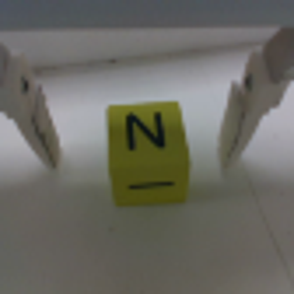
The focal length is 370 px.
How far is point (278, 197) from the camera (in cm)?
17.9
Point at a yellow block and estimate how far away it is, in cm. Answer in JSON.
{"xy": [148, 152], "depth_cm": 14.9}
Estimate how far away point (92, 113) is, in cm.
21.3
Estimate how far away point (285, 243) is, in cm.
16.6
